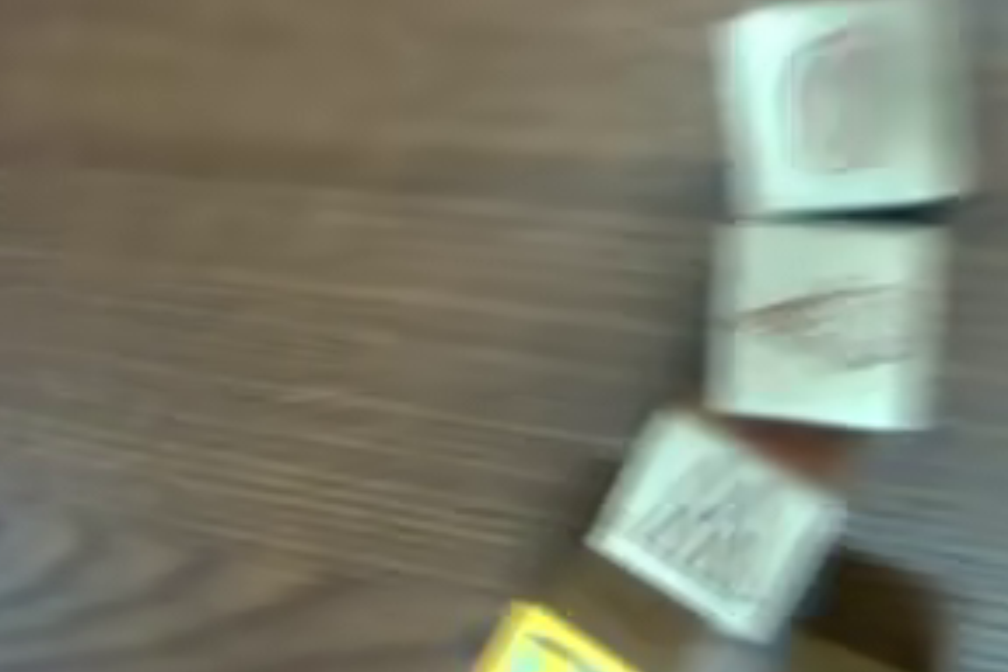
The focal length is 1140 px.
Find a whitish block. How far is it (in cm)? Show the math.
Location: (838, 68)
Endpoints: (726, 117), (962, 90)
Size in the image = √((962 − 726)² + (117 − 90)²) = 238 px
Real size ≈ 3.4 cm
Distance = focal length × real size / size in the image = 1140 × 3.4 / 238 = 16.3 cm
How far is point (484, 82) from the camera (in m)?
0.212
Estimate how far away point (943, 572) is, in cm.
20.3
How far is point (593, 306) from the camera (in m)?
0.214
